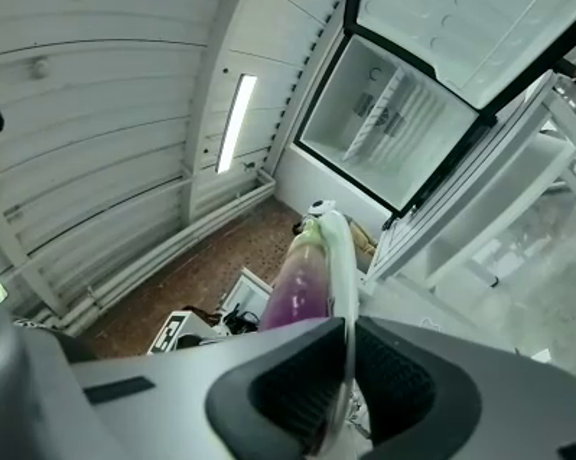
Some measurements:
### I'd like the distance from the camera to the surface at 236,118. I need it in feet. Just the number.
7.4

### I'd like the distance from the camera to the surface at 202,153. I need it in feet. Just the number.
9.1

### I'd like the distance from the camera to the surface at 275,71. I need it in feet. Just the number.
8.7

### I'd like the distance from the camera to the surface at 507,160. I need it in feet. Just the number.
1.1

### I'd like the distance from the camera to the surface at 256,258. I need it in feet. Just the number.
11.6

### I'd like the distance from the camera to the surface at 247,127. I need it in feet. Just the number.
10.3

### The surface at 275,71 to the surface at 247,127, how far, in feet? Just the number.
2.9

